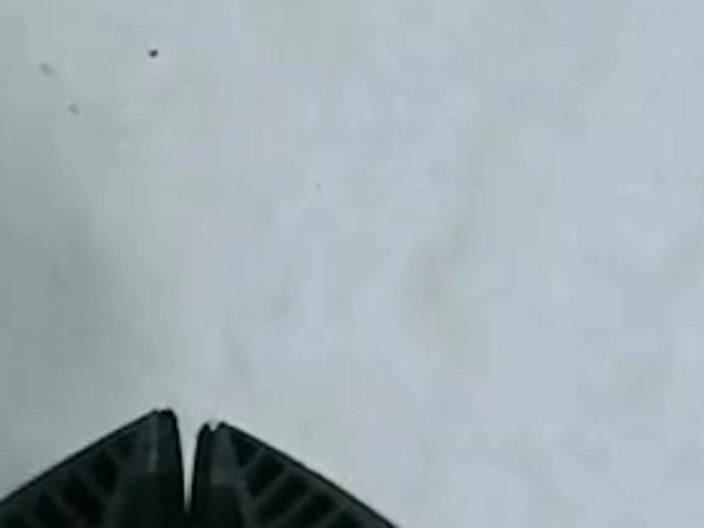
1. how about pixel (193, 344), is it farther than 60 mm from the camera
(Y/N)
Y.
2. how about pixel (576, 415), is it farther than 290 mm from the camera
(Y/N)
N.
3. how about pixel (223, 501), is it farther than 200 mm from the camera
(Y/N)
N.
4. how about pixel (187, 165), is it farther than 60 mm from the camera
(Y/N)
Y.
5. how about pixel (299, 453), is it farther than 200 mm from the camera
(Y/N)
N.
